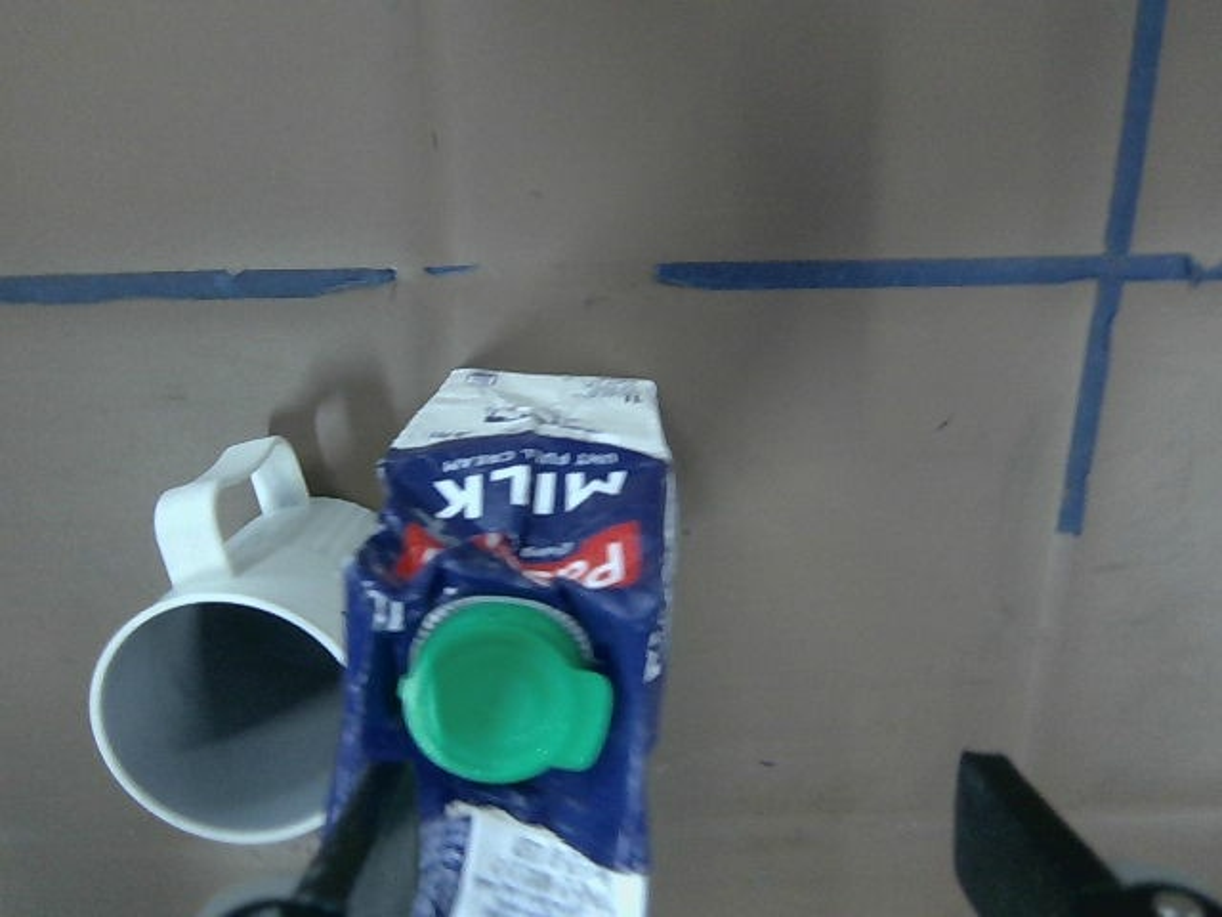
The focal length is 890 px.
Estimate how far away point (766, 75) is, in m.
0.293
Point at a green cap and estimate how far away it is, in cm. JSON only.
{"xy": [506, 705], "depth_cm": 17.0}
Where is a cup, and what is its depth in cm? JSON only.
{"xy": [214, 688], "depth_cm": 30.4}
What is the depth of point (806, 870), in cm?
39.3
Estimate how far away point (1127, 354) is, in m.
0.327
